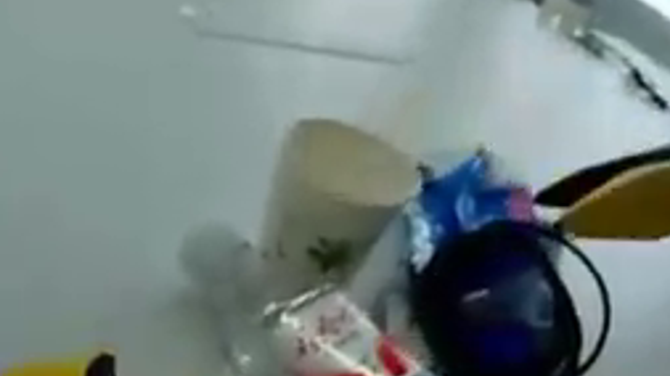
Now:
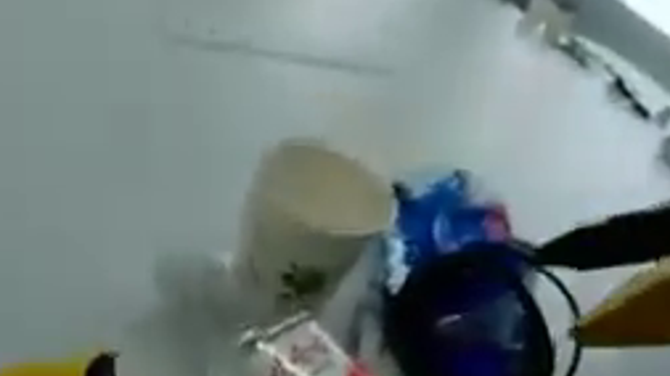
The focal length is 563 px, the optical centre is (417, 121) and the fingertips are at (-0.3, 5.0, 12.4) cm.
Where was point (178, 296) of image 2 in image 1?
[202, 277]
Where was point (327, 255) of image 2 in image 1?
[353, 226]
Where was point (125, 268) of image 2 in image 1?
[147, 252]
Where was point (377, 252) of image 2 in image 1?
[402, 231]
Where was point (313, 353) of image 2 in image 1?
[340, 324]
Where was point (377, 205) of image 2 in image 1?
[401, 176]
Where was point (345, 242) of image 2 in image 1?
[371, 212]
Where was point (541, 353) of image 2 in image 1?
[569, 330]
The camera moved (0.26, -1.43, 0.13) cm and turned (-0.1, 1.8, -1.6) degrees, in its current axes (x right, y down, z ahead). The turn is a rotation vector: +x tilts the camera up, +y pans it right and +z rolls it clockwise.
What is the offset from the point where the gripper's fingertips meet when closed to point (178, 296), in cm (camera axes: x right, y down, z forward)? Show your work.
In image 1: (202, 277)
Lens distortion: too large to triangulate
Depth by eye ≈ 22.4 cm
Right of the camera ≈ -10.6 cm
Down from the camera ≈ 7.7 cm
From the fingertips = (right, down, depth) - fingertips = (-10.6, 7.7, 22.4) - (-0.3, 5.0, 12.4) = (-10.3, 2.7, 10.0) cm
Would closing now pinch that exact spot? no
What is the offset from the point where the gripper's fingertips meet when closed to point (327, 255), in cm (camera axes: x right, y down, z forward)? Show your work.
In image 1: (353, 226)
Lens distortion: too large to triangulate
Depth by eye ≈ 24.3 cm
Right of the camera ≈ -4.0 cm
Down from the camera ≈ 6.0 cm
From the fingertips = (right, down, depth) - fingertips = (-4.0, 6.0, 24.3) - (-0.3, 5.0, 12.4) = (-3.7, 1.0, 11.9) cm
Would closing now pinch that exact spot? no
